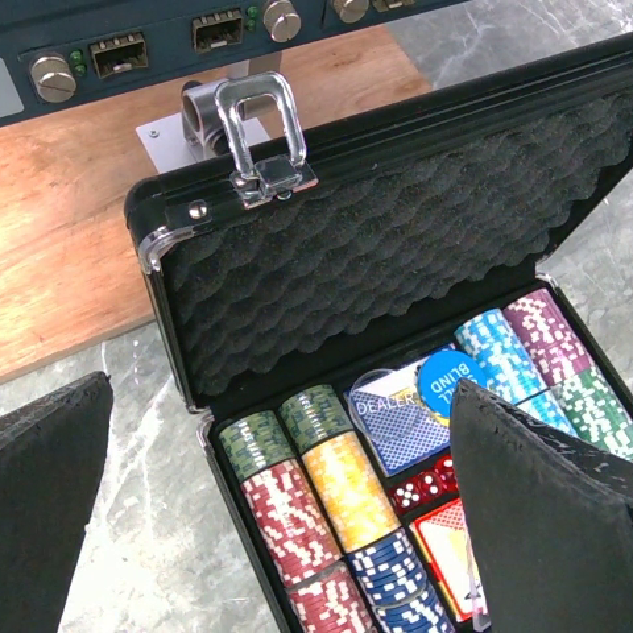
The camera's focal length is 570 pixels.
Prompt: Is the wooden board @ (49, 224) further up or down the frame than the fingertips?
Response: up

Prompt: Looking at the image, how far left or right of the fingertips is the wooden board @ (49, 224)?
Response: 0.194 meters left

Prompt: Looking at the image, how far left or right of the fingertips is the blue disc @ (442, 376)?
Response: 0.103 meters right

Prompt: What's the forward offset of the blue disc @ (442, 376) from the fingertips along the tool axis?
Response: around 0.143 meters

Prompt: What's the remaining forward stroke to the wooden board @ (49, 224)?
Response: around 0.254 meters

